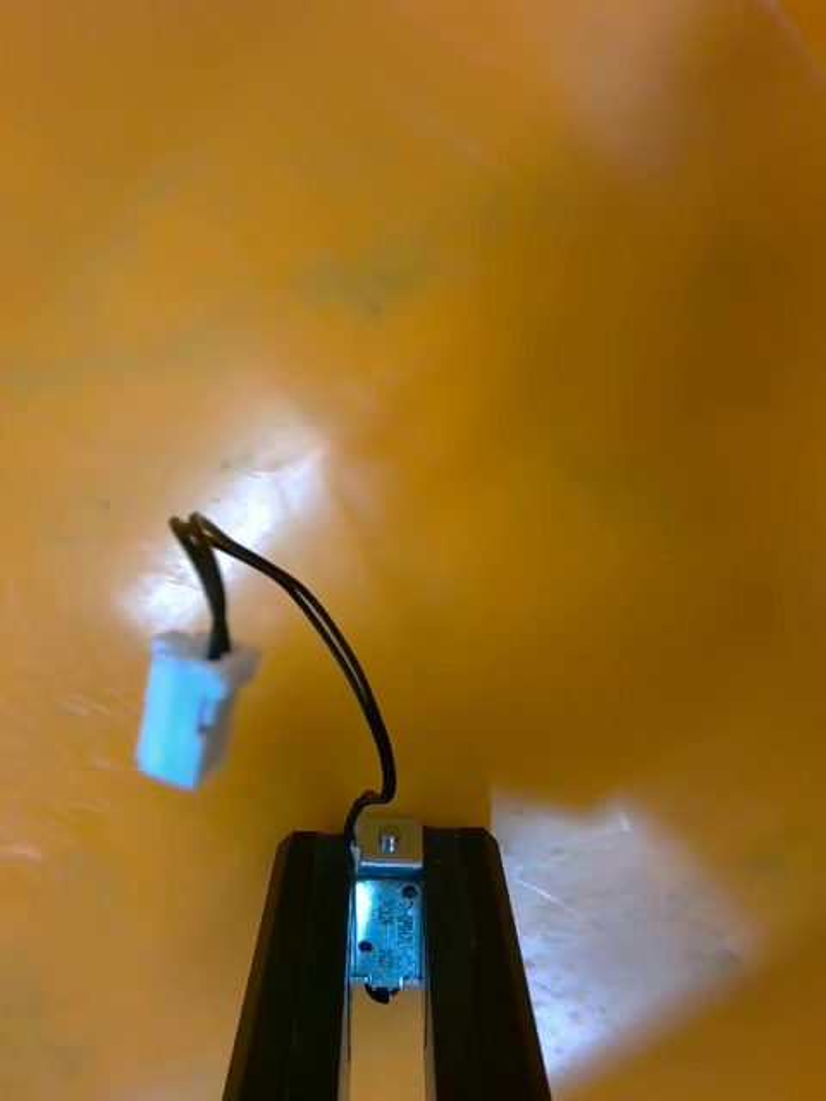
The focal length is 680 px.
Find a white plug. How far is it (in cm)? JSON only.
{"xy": [188, 709], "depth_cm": 10.0}
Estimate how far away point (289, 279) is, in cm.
8.6
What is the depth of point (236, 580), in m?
0.10
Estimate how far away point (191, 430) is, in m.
0.09
